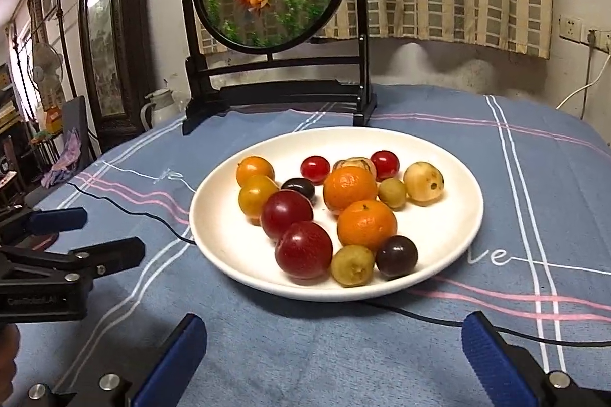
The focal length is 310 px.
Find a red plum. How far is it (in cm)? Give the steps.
Position in the image: (302, 250)
Opposite edges: (285, 232), (328, 275)
Apparent size = sqrt((328 - 285)^2 + (275 - 232)^2) = 61 px
Actual size ≈ 4.0 cm
Distance from the camera = focal length * actual size / apparent size = 310 * 4.0 / 61 = 20.3 cm
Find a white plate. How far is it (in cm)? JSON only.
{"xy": [460, 221], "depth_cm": 23.4}
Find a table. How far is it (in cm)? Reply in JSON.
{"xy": [340, 402], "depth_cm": 14.6}
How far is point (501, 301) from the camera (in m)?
0.182
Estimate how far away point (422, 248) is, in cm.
22.9
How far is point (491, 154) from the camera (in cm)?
34.0
